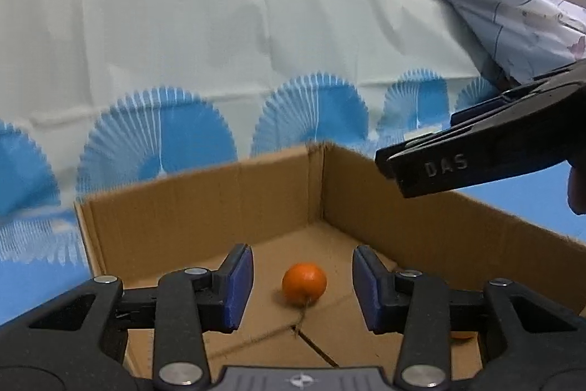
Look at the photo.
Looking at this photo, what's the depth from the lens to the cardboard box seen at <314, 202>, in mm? Around 494 mm.
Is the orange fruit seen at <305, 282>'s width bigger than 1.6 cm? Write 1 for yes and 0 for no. 1
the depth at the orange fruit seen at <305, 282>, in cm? Roughly 34.7 cm.
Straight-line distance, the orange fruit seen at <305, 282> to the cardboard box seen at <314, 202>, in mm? roughly 157 mm
